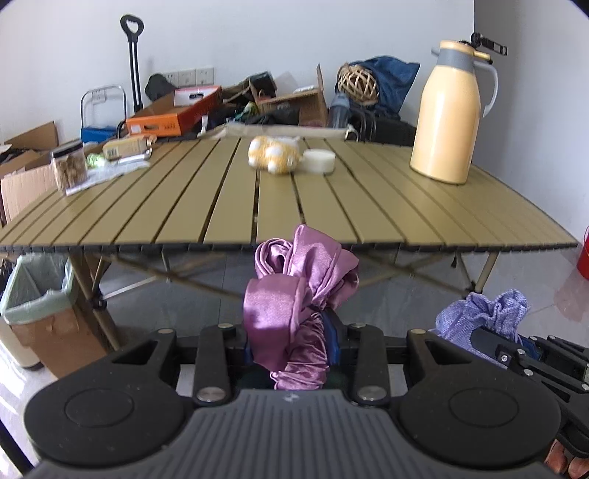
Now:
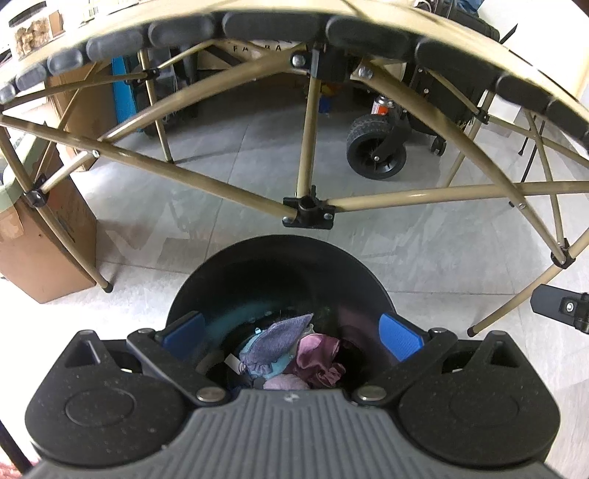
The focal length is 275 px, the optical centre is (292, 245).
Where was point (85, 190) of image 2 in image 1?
hidden
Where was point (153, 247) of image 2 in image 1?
hidden
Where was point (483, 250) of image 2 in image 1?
[430, 309]
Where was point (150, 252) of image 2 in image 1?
hidden
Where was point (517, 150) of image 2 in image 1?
hidden
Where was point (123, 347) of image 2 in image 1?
on the gripper
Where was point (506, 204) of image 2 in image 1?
[448, 267]
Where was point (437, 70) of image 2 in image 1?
moved
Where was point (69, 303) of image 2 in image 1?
hidden
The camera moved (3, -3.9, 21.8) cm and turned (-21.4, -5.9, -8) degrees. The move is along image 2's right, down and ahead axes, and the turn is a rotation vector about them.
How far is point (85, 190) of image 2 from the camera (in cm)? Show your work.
Same point in image 1: hidden, so can't triangulate
Depth by eye: about 69.3 cm
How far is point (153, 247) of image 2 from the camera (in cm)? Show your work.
Same point in image 1: hidden, so can't triangulate
Depth by eye: about 59.5 cm
